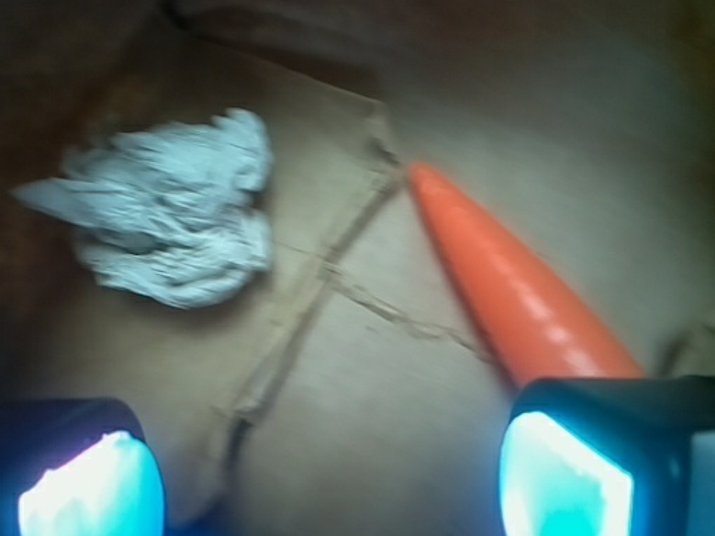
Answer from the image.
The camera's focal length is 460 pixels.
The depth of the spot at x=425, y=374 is 6 in.
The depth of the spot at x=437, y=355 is 6 in.
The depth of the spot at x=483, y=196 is 6 in.
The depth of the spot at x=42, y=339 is 6 in.
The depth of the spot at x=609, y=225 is 6 in.
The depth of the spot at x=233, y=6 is 6 in.
